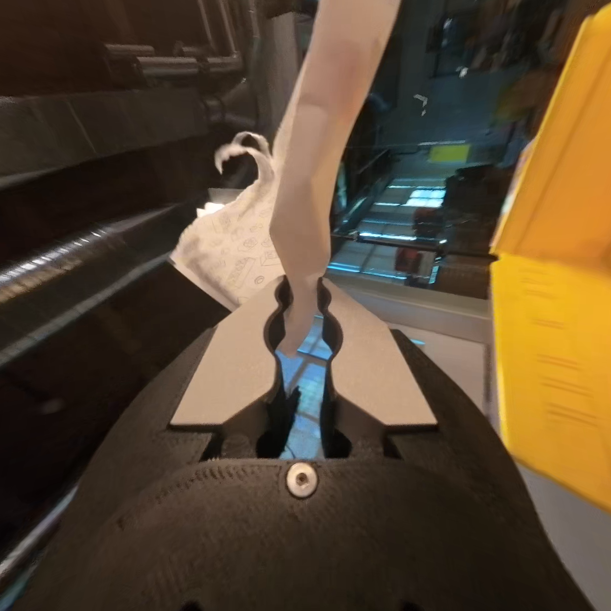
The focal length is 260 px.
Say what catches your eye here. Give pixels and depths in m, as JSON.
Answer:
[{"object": "printed paper bag", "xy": [231, 244], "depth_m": 0.211}]

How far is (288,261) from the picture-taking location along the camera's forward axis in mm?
120

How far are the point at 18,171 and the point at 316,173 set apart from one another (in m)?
2.014

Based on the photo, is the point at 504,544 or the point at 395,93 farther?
the point at 395,93

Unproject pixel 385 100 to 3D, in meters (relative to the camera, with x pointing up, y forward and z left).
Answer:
(3.635, 4.551, -1.415)

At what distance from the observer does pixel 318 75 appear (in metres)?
0.083

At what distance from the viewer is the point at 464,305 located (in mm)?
3399

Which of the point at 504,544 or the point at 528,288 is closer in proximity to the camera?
the point at 504,544

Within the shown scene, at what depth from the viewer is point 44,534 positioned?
1.700 m

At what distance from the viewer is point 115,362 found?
97.63 inches

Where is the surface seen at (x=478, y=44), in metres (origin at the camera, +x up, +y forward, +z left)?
(3.662, 3.599, -2.424)

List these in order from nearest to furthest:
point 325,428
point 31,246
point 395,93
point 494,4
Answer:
point 31,246 → point 325,428 → point 494,4 → point 395,93

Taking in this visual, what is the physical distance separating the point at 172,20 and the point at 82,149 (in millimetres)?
1522

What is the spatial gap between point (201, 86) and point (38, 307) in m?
2.088

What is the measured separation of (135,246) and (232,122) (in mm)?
1581

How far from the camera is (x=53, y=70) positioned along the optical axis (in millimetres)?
1750

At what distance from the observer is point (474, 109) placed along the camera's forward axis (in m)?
4.046

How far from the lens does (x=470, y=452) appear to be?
0.059m
